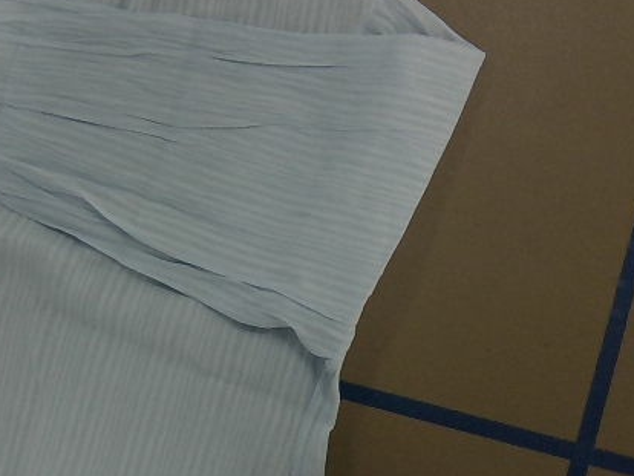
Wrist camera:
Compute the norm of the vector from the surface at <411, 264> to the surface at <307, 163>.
Around 3.1 in, point to point.

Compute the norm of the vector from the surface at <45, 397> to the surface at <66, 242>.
Around 3.3 in, point to point.

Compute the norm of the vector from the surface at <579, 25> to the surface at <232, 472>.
Around 12.2 in, point to point.

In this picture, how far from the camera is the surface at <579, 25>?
It's about 16.0 in away.

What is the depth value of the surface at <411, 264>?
Depth: 15.4 in.

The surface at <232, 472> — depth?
That's 14.8 in.

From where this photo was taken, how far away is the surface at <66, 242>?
14.8 in, roughly.

